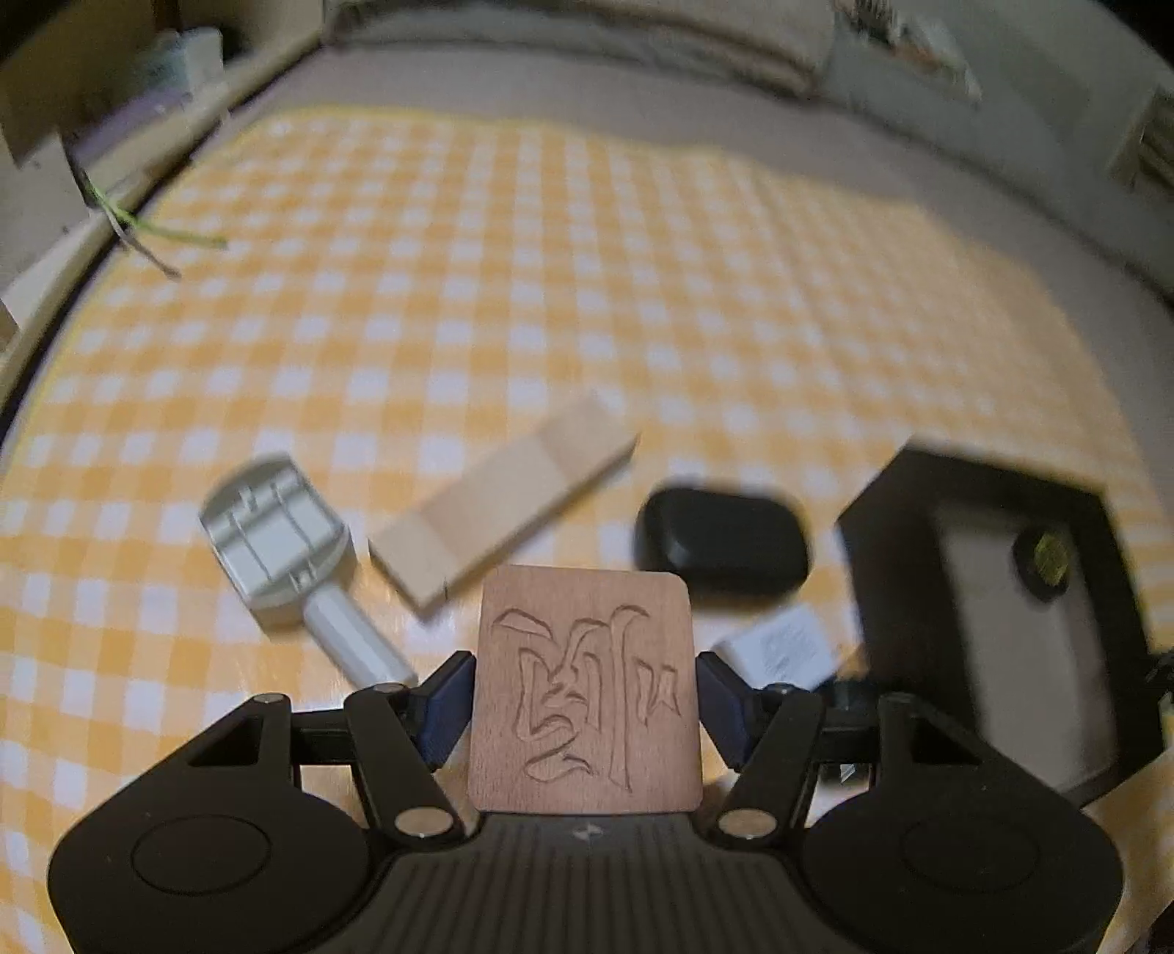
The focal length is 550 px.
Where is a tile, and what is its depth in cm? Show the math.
Location: (582, 690)
Edges: (476, 688), (696, 693)
Apparent span = √((696 − 476)² + (693 − 688)²) = 220 px
Physical span ≈ 5.1 cm
Depth = focal length × physical span / apparent span = 550 × 5.1 / 220 = 12.8 cm
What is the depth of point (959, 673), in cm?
16.8
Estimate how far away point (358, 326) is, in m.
0.262
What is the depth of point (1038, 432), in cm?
34.9
